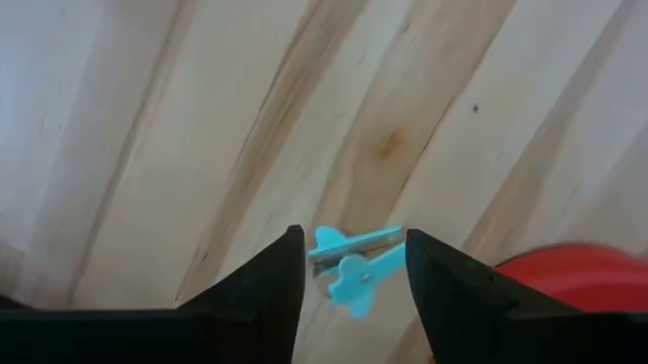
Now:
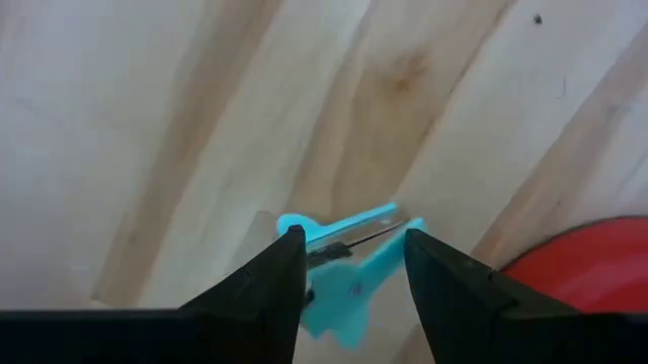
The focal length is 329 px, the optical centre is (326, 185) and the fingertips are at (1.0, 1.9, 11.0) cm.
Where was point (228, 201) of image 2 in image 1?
[271, 227]
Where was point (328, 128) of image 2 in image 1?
[338, 178]
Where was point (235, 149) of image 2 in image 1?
[277, 191]
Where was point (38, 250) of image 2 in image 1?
[143, 264]
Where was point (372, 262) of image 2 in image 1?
[378, 261]
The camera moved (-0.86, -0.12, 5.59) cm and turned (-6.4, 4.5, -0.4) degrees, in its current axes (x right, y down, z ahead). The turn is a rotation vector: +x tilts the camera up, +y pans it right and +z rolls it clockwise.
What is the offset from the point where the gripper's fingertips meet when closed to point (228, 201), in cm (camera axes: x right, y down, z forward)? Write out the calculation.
Same point in image 1: (271, 227)
Lens distortion: small, but the shift is too small to rely on once the turn is undone
Estimated depth ~ 11.9 cm
Right of the camera = (x - centre x) * depth / focal length = (228 - 326) * 11.9 / 329 = -3.5 cm
Down from the camera = (y - centre y) * depth / focal length = (201 - 185) * 11.9 / 329 = 0.6 cm
Offset = (right, down, depth) - fingertips = (-3.5, 0.6, 11.9) - (1.0, 1.9, 11.0) = (-4.5, -1.3, 0.9) cm
Would closing now pinch that exact spot? maybe
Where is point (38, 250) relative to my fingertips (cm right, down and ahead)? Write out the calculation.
Same point in image 1: (143, 264)
Lens distortion: small
With the camera's turn undone = (143, 264) rotated by (6.4, -4.5, 0.4) degrees = (111, 227)
Disparity in x = 111 - 38 = 73 px
Pixels from centre = 111 - 326 = -215 px
Depth = (focal length * move right - pixels from centre * move ahead) / disparity = (329 * (-0.86) - (-215) * 5.59) / 73 = (-282.94 - (-1201.85)) / 73 = 918.91 / 73 = 12.6 cm
Right of the camera ~ -11.2 cm
Down from the camera ~ 2.5 cm
Offset = (right, down, depth) - fingertips = (-11.2, 2.5, 12.6) - (1.0, 1.9, 11.0) = (-12.2, 0.6, 1.6) cm
Would closing now pinch that exact spot? no
